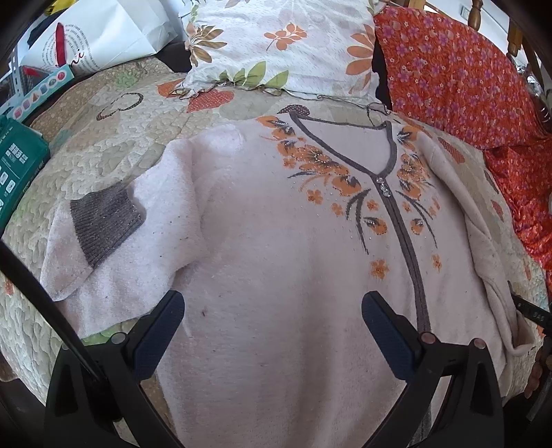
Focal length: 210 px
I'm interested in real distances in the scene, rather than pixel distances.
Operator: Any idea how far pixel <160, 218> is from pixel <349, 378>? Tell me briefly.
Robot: Just about 7.5 in.
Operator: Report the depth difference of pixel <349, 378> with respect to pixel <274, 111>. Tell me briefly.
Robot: Close to -7.6 in.
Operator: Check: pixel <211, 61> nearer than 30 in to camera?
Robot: Yes
